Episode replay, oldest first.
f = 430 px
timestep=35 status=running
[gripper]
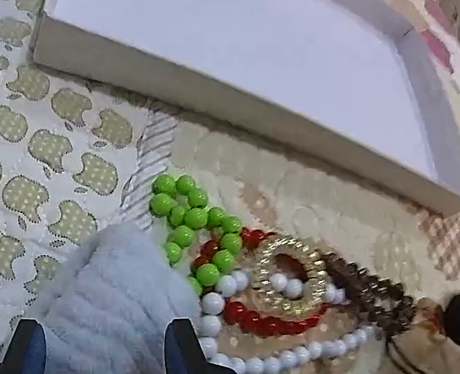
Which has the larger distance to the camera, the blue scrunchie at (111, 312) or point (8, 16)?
point (8, 16)
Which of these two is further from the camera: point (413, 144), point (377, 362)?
point (413, 144)
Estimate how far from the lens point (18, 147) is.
0.165 m
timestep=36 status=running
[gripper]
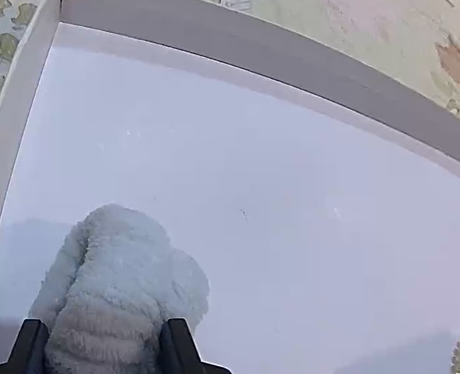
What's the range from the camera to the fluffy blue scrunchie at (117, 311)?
0.104 m
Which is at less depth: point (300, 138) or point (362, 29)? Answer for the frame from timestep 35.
point (300, 138)
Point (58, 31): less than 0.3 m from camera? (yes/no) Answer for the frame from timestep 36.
yes
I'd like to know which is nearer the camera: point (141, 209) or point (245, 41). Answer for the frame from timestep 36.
point (141, 209)
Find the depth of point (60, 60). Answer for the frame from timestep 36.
0.185 m
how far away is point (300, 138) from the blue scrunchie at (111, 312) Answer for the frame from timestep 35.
0.153 m
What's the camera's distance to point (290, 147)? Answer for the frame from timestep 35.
0.255 m
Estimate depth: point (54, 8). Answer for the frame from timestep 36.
0.175 m
